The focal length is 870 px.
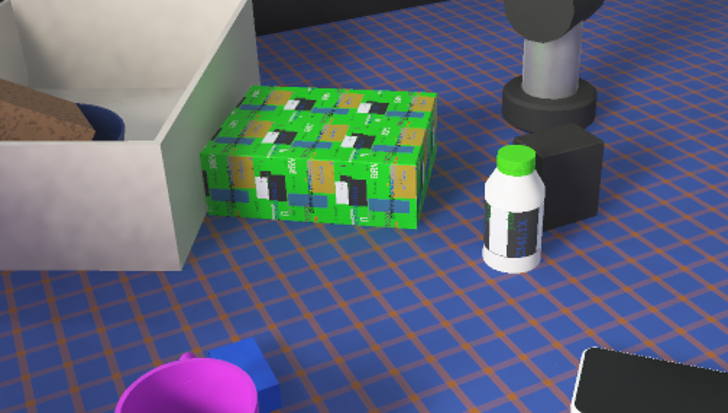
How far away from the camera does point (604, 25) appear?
1.23 meters

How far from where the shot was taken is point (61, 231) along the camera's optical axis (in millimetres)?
727

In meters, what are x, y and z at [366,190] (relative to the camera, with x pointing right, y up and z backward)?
(0.003, 0.014, -0.770)

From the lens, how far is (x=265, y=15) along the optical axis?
123.7 cm

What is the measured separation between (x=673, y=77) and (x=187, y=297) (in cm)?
67.1

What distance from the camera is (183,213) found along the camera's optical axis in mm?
744

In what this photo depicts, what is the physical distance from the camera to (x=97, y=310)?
0.70 metres

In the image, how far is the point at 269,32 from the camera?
1.25 m

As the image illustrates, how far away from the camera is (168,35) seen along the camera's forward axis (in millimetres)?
1048

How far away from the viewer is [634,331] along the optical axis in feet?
2.13

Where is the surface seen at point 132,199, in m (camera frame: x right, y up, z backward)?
(-0.188, 0.006, -0.706)

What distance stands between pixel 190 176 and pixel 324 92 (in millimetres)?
194

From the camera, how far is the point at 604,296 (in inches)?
27.07

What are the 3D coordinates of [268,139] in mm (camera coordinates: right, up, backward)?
(-88, 62, -802)
